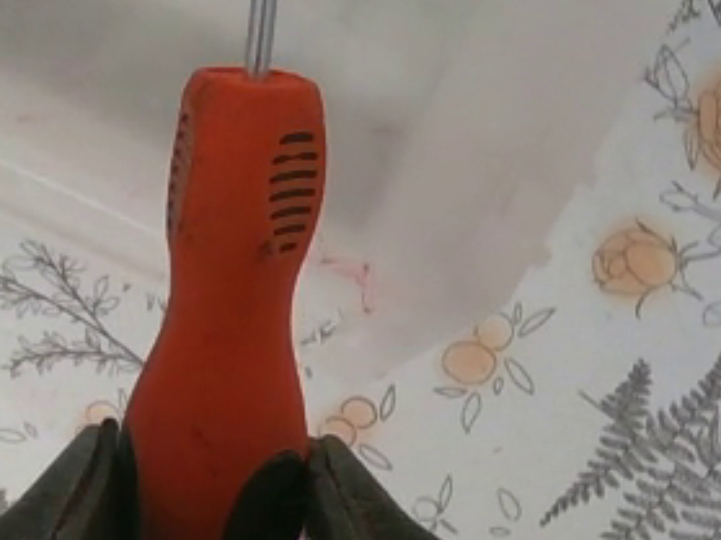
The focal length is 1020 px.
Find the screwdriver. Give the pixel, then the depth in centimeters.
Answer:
(228, 329), 11.9 centimeters

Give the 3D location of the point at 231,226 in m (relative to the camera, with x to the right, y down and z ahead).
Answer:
(-0.015, -0.005, 0.116)

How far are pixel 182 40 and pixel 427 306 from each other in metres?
0.084

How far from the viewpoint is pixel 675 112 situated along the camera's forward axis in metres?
0.235

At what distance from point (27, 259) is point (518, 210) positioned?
115 mm

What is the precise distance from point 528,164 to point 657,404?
0.070m

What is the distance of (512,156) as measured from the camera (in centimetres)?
23.6

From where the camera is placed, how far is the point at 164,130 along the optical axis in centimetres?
22.8

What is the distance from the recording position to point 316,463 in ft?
0.413

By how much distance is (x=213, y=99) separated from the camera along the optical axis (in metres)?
0.114

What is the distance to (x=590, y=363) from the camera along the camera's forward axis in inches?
9.95

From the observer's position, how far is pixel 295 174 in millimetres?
118

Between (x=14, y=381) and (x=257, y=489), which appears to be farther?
(x=14, y=381)

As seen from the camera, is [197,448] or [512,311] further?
[512,311]

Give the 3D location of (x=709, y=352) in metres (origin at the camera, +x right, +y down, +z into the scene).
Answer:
(0.082, 0.020, 0.254)

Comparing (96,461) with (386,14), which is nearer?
(96,461)

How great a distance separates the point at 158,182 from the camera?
0.232m

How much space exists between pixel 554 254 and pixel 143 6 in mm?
109
